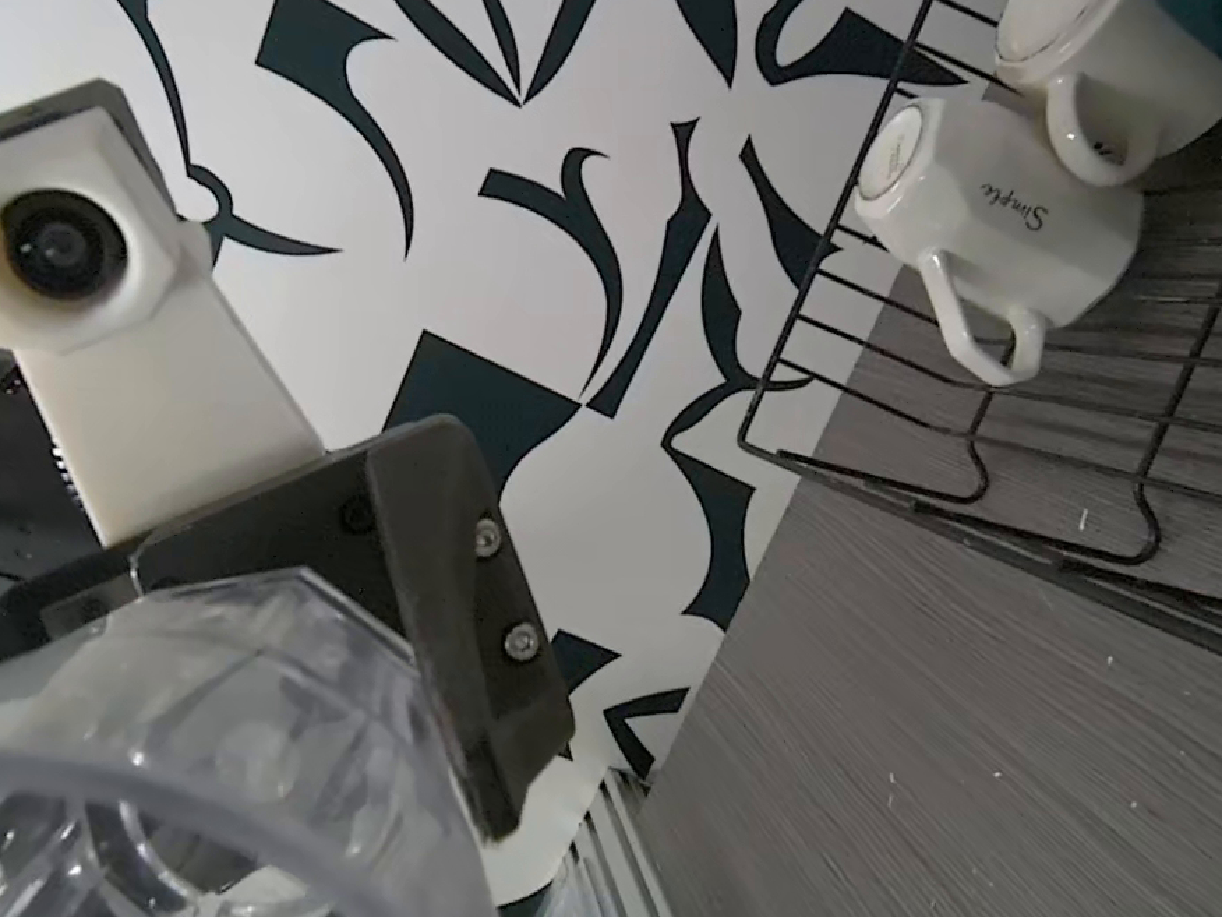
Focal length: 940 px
Does hugging the left side of the frame give less or more clearance from the white mug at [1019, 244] than hugging the right side?
more
A crop window starts centred on the image; to bring it closer to the white mug, should it slide left or right?
right
